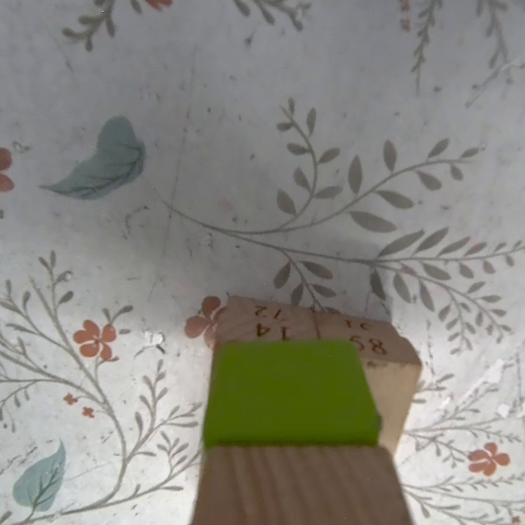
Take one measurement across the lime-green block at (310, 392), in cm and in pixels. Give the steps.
Actual size ≈ 3.1 cm
Edge pixels: (210, 394), (370, 392)
Apparent size = sqrt((370 - 210)^2 + (394 - 392)^2) = 160 px
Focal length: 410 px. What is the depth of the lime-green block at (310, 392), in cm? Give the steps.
Depth = focal length * actual size / apparent size = 410 * 3.1 / 160 = 7.9 cm
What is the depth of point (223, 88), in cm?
10.0
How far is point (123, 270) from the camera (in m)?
0.116
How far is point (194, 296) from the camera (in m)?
0.120
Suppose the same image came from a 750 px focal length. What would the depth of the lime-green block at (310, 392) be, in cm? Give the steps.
Depth = focal length * actual size / apparent size = 750 * 3.1 / 160 = 14.5 cm
